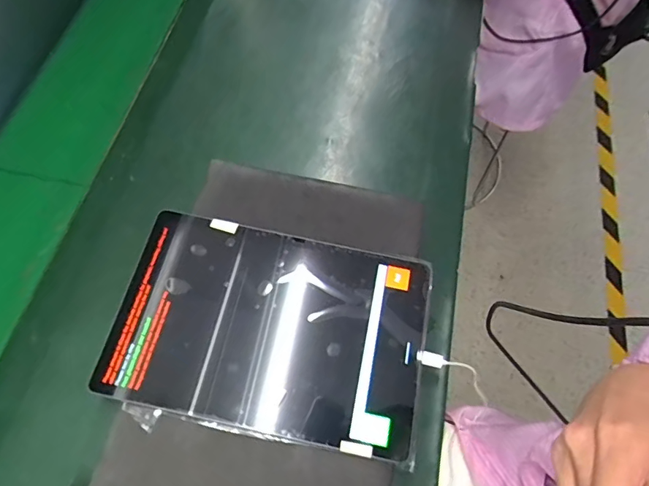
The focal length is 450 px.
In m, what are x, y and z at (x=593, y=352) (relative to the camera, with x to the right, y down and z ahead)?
(0.674, 0.273, 1.137)

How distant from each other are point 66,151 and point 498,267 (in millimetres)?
1072

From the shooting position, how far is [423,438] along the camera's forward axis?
391 millimetres

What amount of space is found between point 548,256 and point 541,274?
0.07m

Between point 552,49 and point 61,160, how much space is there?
2.590 ft

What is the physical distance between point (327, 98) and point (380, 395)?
1.133 feet

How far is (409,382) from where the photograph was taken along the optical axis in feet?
1.20

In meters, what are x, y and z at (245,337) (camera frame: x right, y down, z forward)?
(-0.065, 0.078, 0.373)

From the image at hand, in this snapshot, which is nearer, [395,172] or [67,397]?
[67,397]

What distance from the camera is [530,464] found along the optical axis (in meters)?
0.49

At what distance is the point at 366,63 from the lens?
0.57 meters

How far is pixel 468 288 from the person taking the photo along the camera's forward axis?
1213 mm

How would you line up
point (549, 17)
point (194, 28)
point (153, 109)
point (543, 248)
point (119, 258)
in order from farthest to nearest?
point (543, 248), point (549, 17), point (194, 28), point (153, 109), point (119, 258)

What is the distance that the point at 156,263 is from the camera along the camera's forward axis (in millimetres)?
399

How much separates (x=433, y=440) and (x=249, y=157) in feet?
1.09

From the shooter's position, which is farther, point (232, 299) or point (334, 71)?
point (334, 71)

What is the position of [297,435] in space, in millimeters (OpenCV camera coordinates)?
(-20, 146, 346)

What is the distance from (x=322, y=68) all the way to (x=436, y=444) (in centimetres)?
42.6

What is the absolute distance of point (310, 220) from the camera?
43.5 centimetres

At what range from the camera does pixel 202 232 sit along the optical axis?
0.41 m

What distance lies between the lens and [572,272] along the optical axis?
1.25m

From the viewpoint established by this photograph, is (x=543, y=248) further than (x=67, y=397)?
Yes

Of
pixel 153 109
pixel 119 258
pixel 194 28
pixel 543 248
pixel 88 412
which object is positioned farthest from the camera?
pixel 543 248
